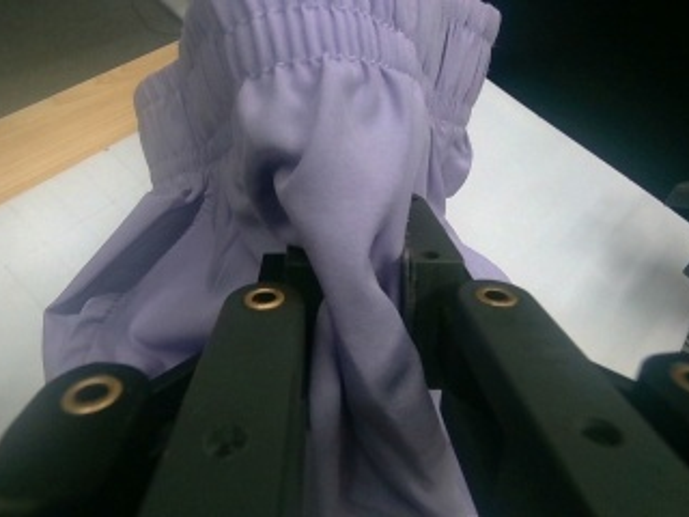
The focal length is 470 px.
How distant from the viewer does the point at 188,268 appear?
120 millimetres

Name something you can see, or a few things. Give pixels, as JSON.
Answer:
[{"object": "fabric", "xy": [347, 194]}]

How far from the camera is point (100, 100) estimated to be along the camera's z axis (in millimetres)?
441

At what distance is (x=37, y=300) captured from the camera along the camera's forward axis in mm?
321

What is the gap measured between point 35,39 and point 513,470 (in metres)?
1.669

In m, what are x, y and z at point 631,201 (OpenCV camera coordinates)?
(0.317, -0.063, 0.523)

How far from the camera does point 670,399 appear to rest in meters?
0.062

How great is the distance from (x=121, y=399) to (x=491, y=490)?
0.053 m

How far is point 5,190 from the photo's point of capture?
374 mm

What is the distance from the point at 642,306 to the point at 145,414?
501 mm

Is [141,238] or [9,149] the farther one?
[9,149]

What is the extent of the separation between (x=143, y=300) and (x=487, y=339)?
0.292ft

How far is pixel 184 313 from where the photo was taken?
11.1 centimetres

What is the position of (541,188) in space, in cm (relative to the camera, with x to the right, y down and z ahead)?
(20.8, -7.4, 50.0)

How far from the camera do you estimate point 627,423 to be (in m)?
0.054

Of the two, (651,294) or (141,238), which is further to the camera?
(651,294)

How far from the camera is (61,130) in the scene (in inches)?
16.33

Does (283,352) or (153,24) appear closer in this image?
(283,352)
